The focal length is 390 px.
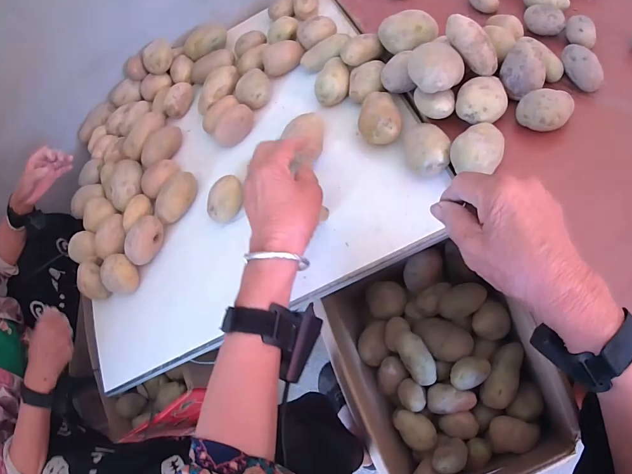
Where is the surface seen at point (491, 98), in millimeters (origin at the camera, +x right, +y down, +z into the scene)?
(184, -155, 374)

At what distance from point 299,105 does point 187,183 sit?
0.197m

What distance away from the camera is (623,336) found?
0.598 ft

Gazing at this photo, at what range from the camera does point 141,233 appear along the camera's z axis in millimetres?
509

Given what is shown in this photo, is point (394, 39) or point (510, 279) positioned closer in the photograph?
point (510, 279)

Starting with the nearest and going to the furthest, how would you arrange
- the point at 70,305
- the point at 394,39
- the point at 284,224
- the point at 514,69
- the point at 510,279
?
1. the point at 510,279
2. the point at 284,224
3. the point at 514,69
4. the point at 394,39
5. the point at 70,305

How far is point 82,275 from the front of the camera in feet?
1.757

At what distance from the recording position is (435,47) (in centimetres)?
38.4

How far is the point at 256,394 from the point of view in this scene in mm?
293

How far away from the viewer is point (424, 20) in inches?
17.60

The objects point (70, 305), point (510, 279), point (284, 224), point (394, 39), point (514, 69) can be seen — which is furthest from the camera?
point (70, 305)

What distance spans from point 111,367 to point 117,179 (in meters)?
0.297

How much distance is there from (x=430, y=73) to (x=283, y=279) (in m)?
0.258

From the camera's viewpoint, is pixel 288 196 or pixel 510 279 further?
pixel 288 196

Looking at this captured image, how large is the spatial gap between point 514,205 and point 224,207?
366 mm

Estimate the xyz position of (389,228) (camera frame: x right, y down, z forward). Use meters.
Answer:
(0.081, -0.010, 0.428)

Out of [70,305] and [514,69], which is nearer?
[514,69]

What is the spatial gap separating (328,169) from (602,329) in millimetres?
375

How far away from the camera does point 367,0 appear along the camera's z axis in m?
0.566

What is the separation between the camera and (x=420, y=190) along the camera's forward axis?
0.427 metres

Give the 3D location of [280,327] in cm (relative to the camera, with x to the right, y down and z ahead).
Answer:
(-3.1, 7.5, 31.9)

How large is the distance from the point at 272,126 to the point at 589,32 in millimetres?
471

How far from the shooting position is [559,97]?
0.354 meters
